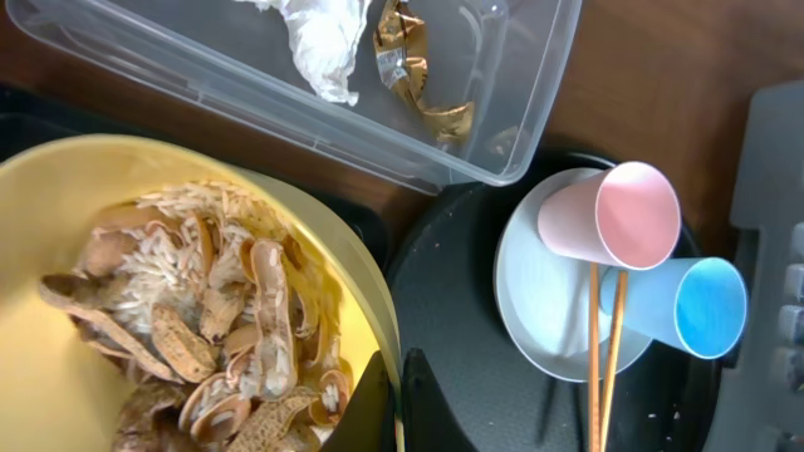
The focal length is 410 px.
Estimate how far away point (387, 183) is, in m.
0.33
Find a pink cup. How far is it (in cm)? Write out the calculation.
Position in the image: (609, 219)
Endpoints: (592, 178), (630, 269)
Span in pixels = sqrt((630 - 592)^2 + (269 - 178)^2) = 99 px
True span ≈ 7.1 cm
Distance = focal length * true span / span in pixels = 410 * 7.1 / 99 = 29.4 cm
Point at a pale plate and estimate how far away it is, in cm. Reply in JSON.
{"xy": [540, 278], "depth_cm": 36.5}
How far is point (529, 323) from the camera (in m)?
0.36
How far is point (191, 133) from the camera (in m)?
0.29
